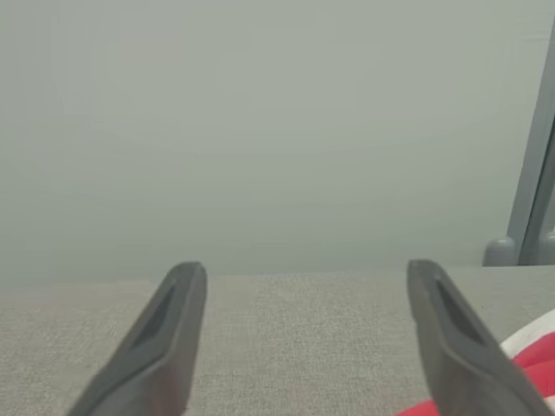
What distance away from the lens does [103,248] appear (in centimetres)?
64.0

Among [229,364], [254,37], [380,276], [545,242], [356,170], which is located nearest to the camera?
[229,364]

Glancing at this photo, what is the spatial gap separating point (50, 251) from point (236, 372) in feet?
1.480

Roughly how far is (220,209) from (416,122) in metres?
0.255

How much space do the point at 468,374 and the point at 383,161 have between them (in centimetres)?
55.0

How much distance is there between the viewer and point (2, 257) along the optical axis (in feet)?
2.095

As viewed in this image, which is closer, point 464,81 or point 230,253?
point 464,81

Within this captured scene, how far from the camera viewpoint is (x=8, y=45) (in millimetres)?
538

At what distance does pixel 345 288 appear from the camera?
35.7cm

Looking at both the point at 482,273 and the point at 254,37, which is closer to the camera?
the point at 482,273

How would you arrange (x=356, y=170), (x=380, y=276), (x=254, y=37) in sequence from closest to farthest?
(x=380, y=276) < (x=254, y=37) < (x=356, y=170)

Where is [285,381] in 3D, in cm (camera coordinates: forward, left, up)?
(25.8, -0.4, -9.0)

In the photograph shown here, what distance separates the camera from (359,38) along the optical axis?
0.550 meters

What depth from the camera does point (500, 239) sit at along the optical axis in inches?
26.17

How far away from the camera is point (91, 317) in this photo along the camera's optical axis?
1.083 feet

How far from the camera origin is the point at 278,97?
572mm

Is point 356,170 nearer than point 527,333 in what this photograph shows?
No

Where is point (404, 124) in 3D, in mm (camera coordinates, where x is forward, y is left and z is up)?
(591, -148, 96)

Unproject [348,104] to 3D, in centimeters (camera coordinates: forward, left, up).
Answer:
(57.8, -8.1, 11.6)

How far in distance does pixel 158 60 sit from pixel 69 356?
35.4 cm

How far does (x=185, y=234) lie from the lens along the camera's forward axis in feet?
2.093

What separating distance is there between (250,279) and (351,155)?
27.9 cm

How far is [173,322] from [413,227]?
59.5 centimetres
